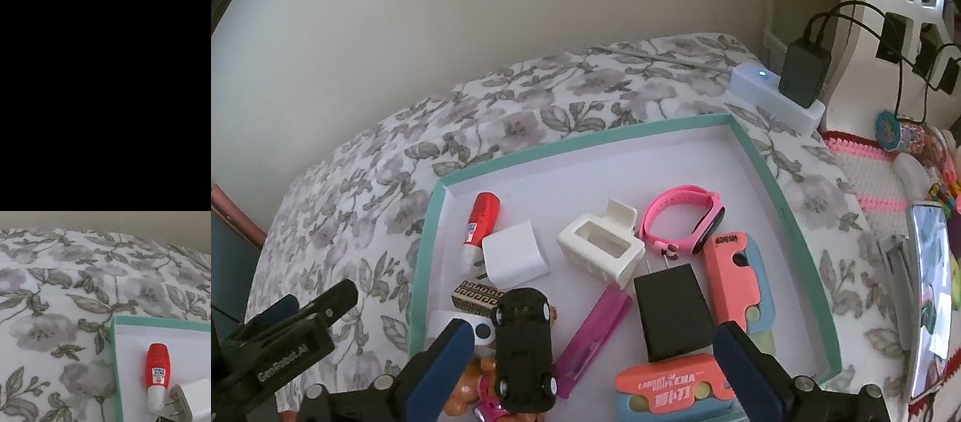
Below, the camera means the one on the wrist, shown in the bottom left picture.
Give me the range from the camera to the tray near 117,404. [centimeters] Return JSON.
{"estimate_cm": 19.4}
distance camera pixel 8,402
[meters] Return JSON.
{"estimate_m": 0.187}
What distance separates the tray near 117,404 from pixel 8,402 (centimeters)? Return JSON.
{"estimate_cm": 10.4}
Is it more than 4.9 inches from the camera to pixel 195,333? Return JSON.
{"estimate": true}
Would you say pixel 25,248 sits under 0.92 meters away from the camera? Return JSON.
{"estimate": true}
